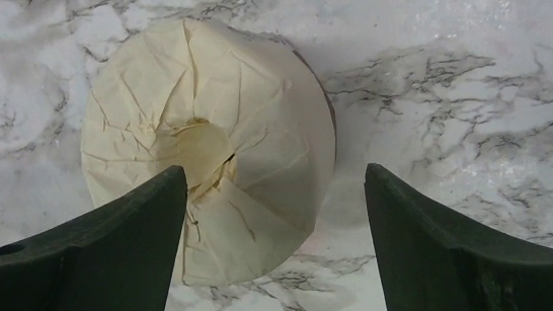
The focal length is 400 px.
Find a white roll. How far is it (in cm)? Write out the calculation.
Position in the image: (205, 99)
Edges: (85, 116), (324, 193)
Size in pixels = √((324 - 85)² + (193 - 116)²) = 251 px
Physical size ≈ 11.1 cm
Depth = focal length · physical size / size in pixels = 400 · 11.1 / 251 = 17.7 cm
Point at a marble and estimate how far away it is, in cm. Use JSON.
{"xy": [444, 2], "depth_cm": 24.1}
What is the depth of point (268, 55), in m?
0.165
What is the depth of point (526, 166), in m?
0.243
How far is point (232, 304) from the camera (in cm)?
30.4
